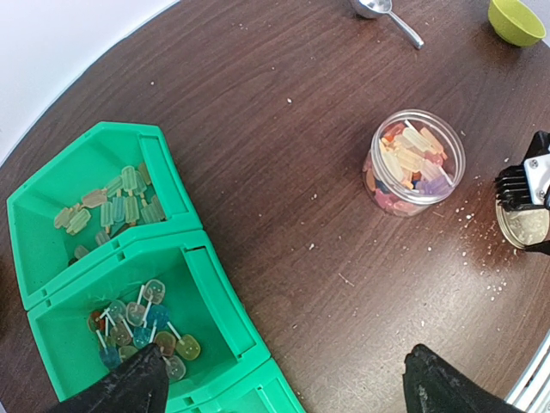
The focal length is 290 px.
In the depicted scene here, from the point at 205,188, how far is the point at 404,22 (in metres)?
0.36

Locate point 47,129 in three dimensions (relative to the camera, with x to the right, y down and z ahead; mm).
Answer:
(-344, -126, 315)

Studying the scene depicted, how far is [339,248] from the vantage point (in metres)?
0.26

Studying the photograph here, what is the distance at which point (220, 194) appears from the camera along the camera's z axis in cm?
27.9

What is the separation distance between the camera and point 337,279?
0.26 m

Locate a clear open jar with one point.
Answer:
(412,163)

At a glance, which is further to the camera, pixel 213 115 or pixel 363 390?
pixel 213 115

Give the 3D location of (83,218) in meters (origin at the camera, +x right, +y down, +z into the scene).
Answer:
(-0.218, 0.004, 0.267)

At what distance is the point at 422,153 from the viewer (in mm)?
229

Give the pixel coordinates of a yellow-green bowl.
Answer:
(516, 19)

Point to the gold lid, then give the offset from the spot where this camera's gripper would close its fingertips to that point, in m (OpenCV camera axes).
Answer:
(524, 225), offset (0.275, -0.041, 0.158)

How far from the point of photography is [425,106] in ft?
0.97

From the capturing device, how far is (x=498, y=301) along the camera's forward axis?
0.24m

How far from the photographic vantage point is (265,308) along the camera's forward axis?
252 mm

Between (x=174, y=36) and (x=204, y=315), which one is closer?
(x=204, y=315)

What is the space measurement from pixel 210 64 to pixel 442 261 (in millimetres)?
346

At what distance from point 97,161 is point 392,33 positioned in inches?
15.62

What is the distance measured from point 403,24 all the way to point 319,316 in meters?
0.37

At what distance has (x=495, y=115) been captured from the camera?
29.3 centimetres
